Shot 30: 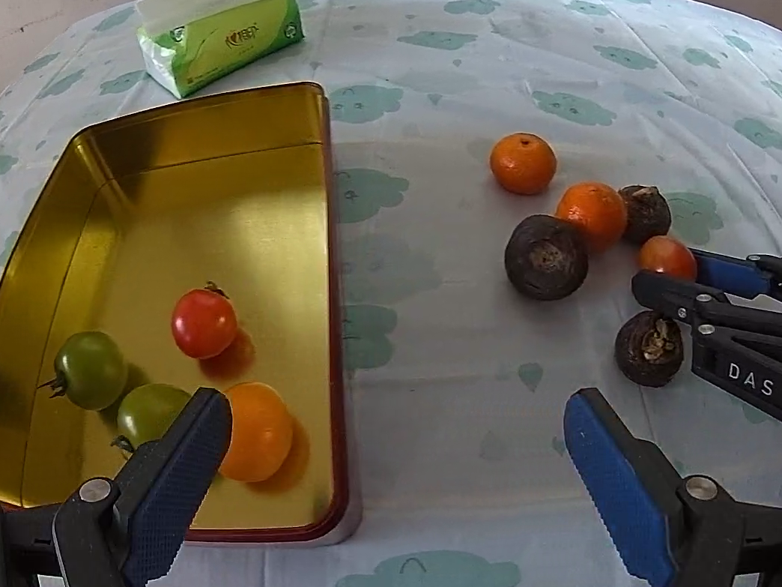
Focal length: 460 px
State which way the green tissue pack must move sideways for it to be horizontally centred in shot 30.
right
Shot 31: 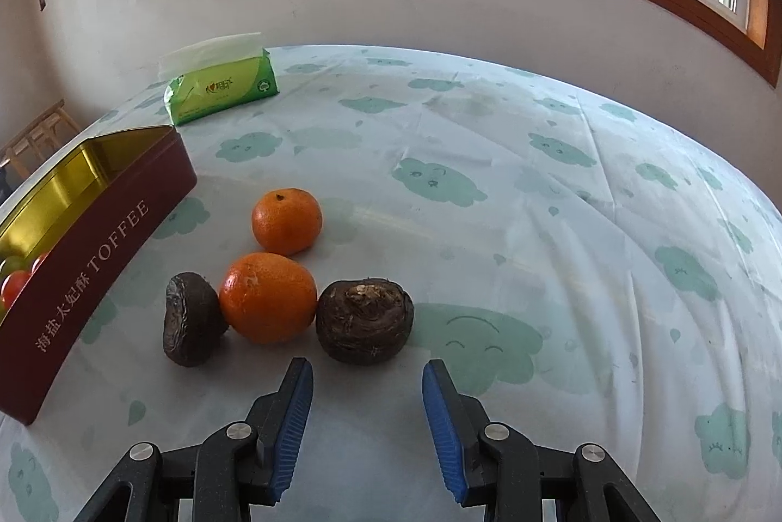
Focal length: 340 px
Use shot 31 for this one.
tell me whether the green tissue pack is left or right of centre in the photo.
left
